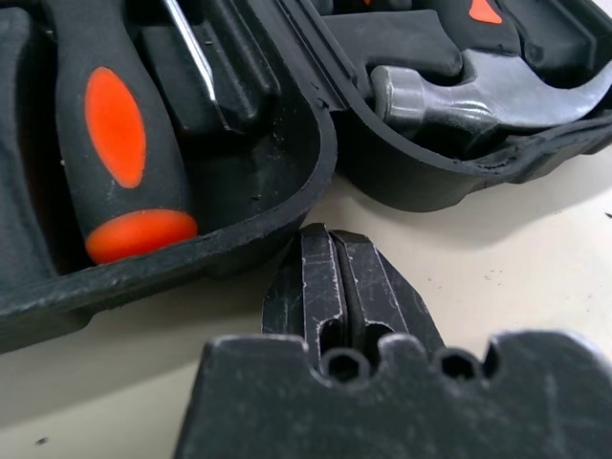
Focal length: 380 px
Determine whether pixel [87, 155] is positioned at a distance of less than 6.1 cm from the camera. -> no
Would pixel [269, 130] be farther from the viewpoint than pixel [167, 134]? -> yes
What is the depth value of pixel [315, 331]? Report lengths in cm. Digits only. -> 6.0
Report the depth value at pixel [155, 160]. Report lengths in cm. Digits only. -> 8.4
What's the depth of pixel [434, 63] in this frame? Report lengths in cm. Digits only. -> 12.4
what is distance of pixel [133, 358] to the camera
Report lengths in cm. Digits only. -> 8.4
